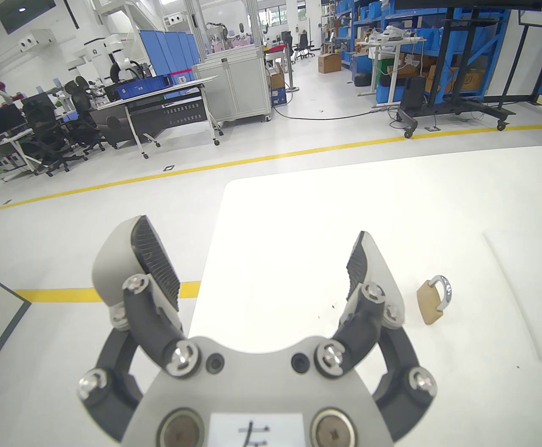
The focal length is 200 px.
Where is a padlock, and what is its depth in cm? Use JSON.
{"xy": [431, 302], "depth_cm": 23.2}
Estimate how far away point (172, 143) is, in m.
3.067
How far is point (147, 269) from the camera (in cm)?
9.1
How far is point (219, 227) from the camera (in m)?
0.427
